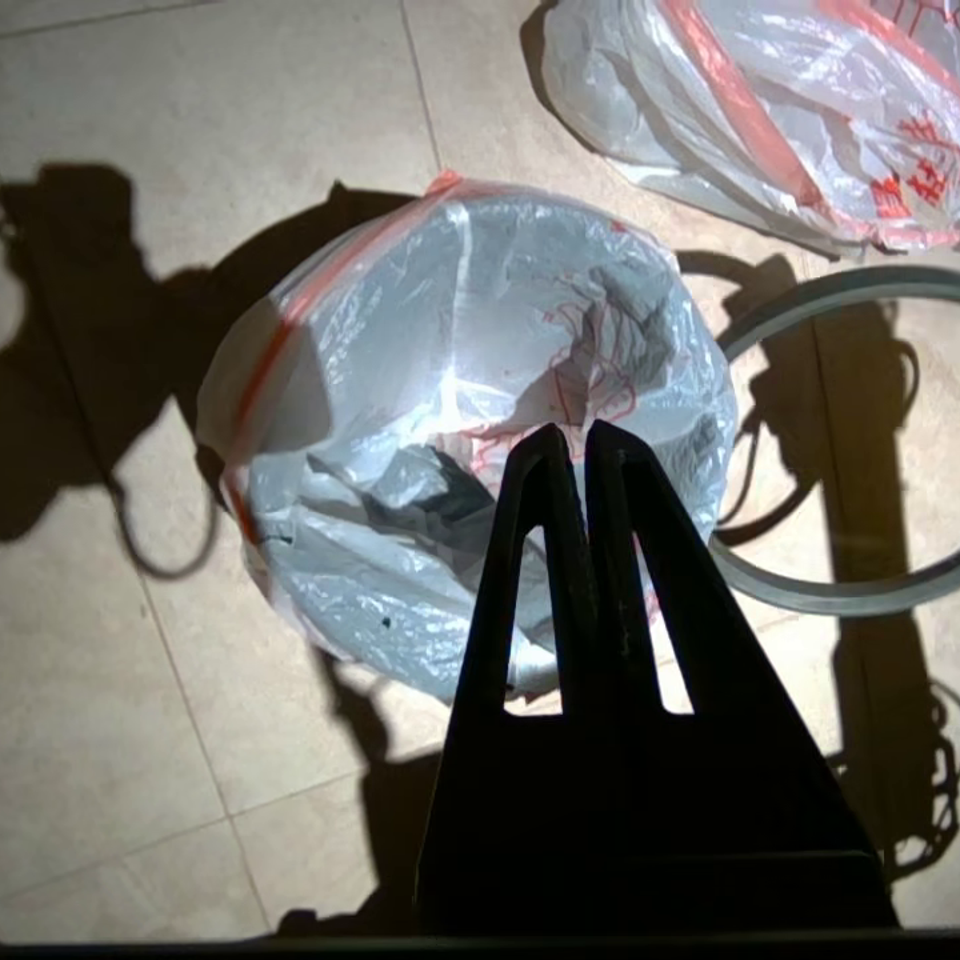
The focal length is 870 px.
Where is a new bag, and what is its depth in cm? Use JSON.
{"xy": [447, 360], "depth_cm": 52.5}
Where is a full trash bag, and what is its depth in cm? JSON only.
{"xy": [794, 122], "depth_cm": 59.3}
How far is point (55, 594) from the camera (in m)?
0.648
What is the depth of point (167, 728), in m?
0.687
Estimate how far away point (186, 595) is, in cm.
67.2
